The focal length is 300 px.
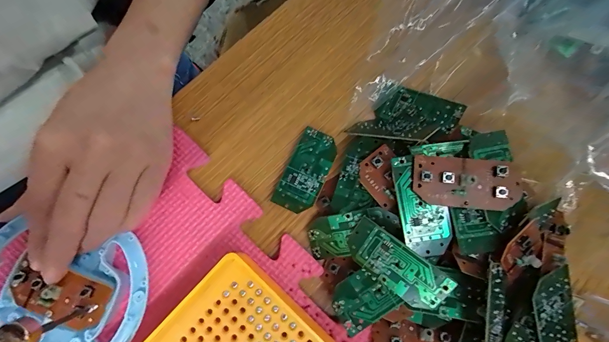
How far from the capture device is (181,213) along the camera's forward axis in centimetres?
20.7

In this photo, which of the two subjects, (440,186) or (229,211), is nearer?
(440,186)

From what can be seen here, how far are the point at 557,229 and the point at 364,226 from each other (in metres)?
0.12

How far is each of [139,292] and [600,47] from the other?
0.35 metres

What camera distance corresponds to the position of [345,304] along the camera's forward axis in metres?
0.18

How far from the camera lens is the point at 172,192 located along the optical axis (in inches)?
8.28

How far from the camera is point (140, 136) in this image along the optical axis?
0.604 ft

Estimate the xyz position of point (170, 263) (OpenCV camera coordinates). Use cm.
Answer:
(-8.8, 6.1, 20.0)

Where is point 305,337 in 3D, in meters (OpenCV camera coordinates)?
(0.001, 0.100, 0.182)

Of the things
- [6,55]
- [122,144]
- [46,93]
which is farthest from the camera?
[46,93]

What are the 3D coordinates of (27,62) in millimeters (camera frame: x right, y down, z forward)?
(-192, -75, 211)

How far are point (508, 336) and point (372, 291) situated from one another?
3.44 inches

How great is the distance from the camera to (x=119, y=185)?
0.551 feet

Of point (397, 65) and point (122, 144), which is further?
point (397, 65)

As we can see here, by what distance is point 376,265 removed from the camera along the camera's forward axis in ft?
0.60

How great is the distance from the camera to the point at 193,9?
25.3cm

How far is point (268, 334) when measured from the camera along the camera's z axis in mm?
182

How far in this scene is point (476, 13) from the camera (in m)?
0.17

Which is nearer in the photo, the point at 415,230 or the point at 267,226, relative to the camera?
the point at 415,230

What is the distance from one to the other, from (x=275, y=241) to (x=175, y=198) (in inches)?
2.96

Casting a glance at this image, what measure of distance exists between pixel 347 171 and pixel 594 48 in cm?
20.2

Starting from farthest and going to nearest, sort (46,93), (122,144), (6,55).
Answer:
(46,93)
(6,55)
(122,144)

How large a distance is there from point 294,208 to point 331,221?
0.03 metres
